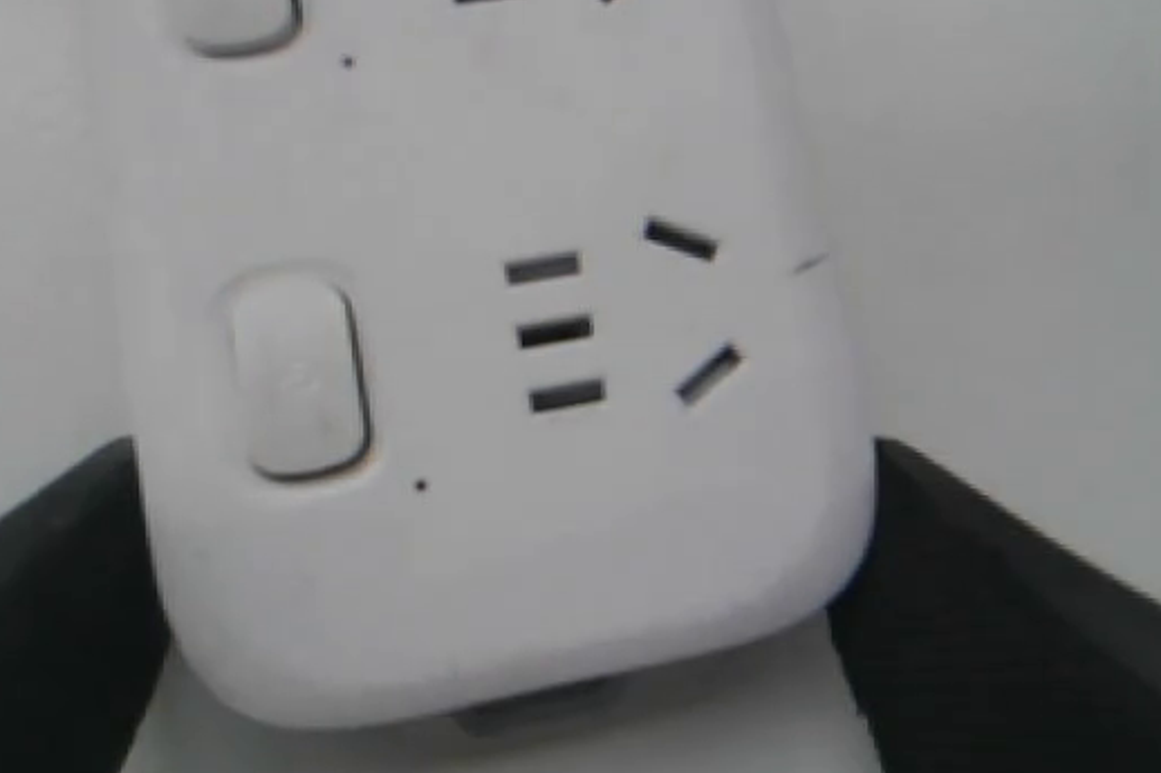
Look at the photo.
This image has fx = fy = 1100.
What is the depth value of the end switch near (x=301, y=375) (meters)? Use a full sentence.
The z-distance from the camera to the end switch near (x=301, y=375) is 0.102 m.
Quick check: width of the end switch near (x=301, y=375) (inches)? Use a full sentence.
To grasp the end switch near (x=301, y=375), the gripper must open about 0.4 in.
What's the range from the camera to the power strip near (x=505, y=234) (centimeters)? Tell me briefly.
The power strip near (x=505, y=234) sits 10.7 cm from the camera.
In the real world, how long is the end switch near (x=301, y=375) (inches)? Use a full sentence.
Tip to tip, the end switch near (x=301, y=375) measures about 0.8 in.
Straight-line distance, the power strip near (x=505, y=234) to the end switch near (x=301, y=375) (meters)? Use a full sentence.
A string stretched from the power strip near (x=505, y=234) to the end switch near (x=301, y=375) would measure 0.024 m.
